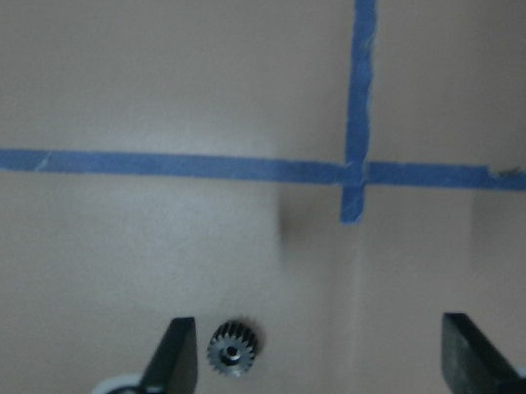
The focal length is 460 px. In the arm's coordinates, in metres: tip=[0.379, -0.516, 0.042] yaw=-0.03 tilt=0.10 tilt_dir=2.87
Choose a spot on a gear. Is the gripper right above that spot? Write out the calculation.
Gear: pixel (233, 343)
Spot straight below the gripper: (319, 284)
Gap right in the image ≈ -0.038 m
Gap up in the image ≈ -0.025 m
Image right, in the arm's axes = (cos(yaw), sin(yaw)) = (cos(-0.03), sin(-0.03)) = (1.000, -0.030)
Image up, in the arm's axes = (-sin(yaw), cos(yaw)) = (0.030, 1.000)
Move = gap right × image right + gap up × image up = -0.038 × (1.000, -0.030) + (-0.025) × (0.030, 1.000) = (-0.039, -0.024) m
New position = tip + move = (0.379, -0.516) + (-0.039, -0.024) = (0.340, -0.540) m
Distance to move = √((-0.039)² + (-0.024)²) = 0.046 m
Lined up (within 0.02 m)? 0.046 ≥ 0.02, so no
